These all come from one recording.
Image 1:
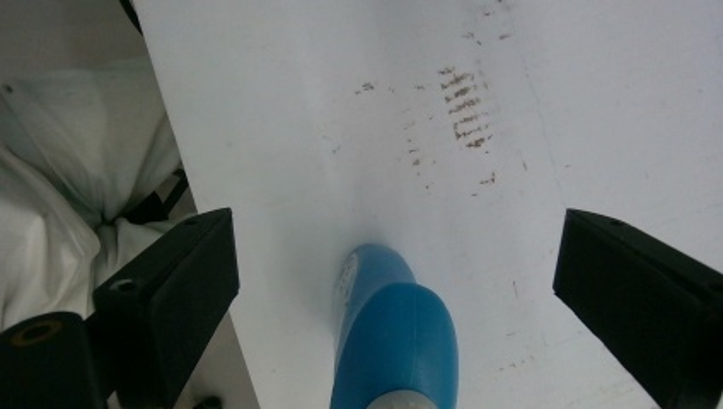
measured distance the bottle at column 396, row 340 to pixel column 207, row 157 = 22.9 centimetres
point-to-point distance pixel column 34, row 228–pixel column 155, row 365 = 41.1 centimetres
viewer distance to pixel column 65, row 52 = 94.8 centimetres
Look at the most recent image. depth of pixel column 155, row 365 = 6.3 centimetres
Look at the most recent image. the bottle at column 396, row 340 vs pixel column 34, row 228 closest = The bottle at column 396, row 340
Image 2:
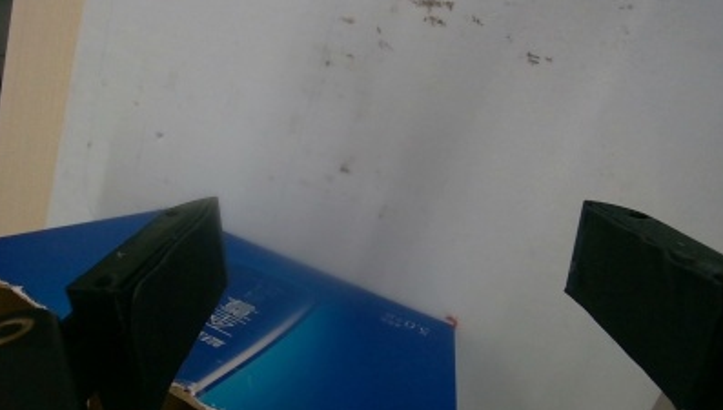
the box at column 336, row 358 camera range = 20.1 centimetres
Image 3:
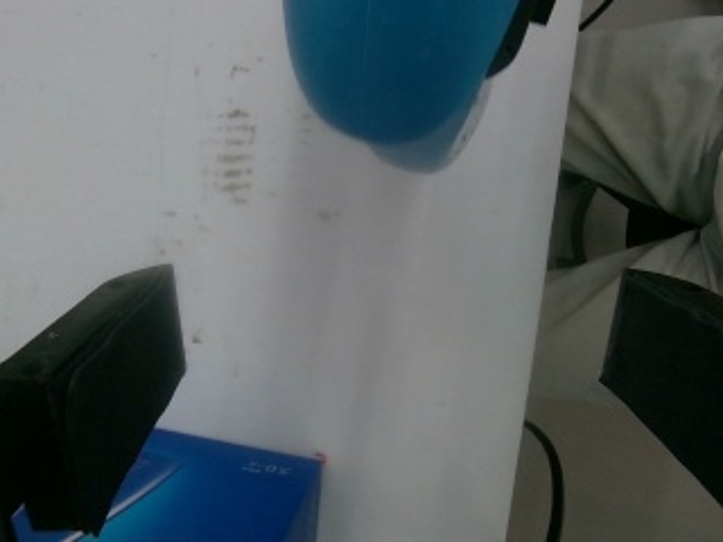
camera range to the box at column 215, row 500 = 30.8 centimetres
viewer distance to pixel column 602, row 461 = 103.4 centimetres
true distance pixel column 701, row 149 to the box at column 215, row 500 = 49.5 centimetres
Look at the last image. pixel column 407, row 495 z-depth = 37.5 centimetres
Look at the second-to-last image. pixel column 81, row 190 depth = 33.8 centimetres
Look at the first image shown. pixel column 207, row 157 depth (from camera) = 30.2 centimetres
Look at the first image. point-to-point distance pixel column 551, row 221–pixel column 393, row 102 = 17.1 centimetres
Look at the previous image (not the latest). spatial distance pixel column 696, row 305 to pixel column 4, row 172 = 50.0 centimetres
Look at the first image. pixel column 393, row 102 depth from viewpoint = 31.0 centimetres
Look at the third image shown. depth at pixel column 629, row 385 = 9.2 centimetres
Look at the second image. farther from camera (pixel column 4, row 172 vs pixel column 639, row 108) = Pixel column 4, row 172
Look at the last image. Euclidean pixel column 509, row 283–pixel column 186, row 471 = 26.4 centimetres
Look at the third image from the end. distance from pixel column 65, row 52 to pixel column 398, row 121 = 106.7 centimetres
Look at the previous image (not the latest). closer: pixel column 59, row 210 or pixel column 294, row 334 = Pixel column 294, row 334
